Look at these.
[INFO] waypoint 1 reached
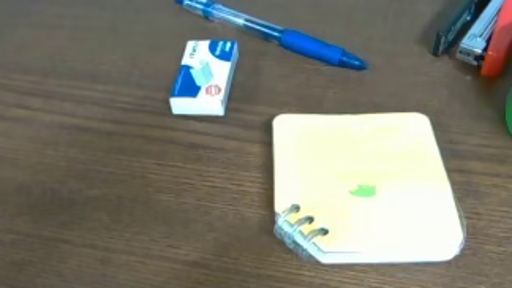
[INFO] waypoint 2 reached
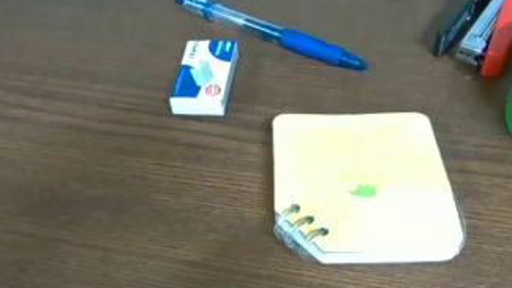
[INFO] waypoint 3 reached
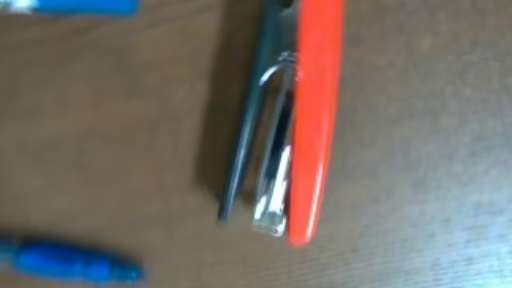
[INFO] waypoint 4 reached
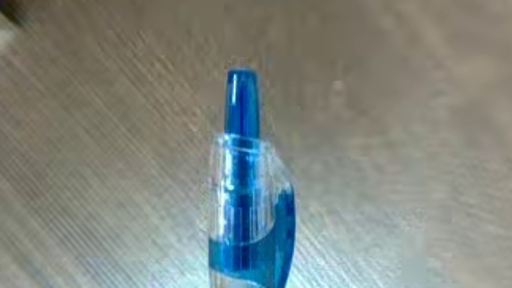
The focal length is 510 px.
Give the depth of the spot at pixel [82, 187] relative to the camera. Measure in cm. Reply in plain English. Along the camera's viewing axis, the spot at pixel [82, 187] is 18.0 cm out.
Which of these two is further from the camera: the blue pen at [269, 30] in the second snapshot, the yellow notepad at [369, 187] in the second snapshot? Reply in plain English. Of the blue pen at [269, 30] in the second snapshot and the yellow notepad at [369, 187] in the second snapshot, the more distant from the viewpoint is the blue pen.
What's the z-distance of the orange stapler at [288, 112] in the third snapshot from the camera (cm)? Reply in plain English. The orange stapler at [288, 112] in the third snapshot appears at a camera distance of 20.3 cm.
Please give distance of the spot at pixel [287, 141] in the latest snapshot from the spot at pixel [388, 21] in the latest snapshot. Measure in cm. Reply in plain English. The vector from the spot at pixel [287, 141] in the latest snapshot to the spot at pixel [388, 21] in the latest snapshot has a length of 5.0 cm.
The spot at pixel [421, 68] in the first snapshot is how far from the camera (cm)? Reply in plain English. Measured from the camera, the spot at pixel [421, 68] in the first snapshot is 30.8 cm away.
